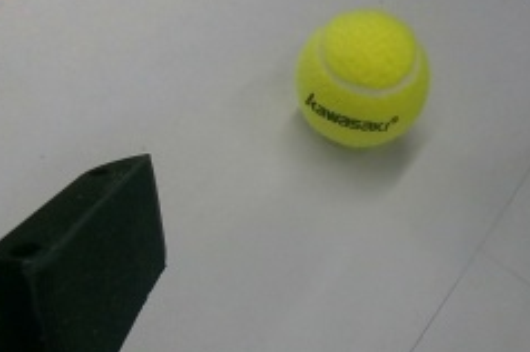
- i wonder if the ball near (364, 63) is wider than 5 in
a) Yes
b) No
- b)
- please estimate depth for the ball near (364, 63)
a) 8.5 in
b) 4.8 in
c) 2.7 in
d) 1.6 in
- a)
